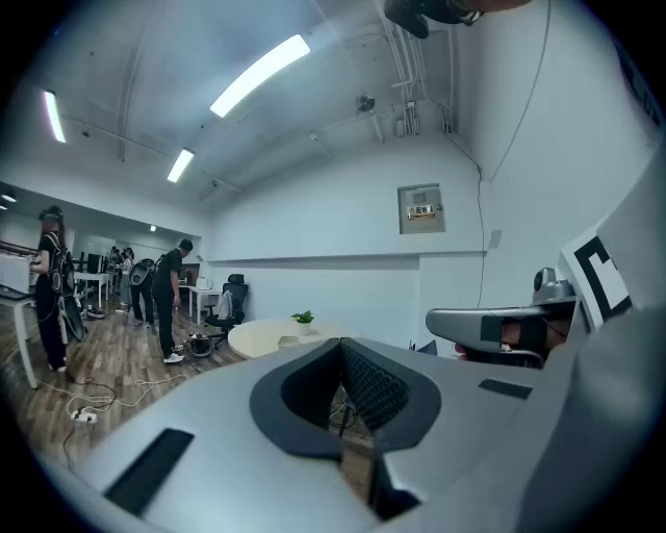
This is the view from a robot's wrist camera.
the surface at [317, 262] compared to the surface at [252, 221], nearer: The surface at [317, 262].
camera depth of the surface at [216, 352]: 1.90 m.
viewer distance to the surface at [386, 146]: 1.77 m.
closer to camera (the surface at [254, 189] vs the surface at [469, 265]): The surface at [469, 265].
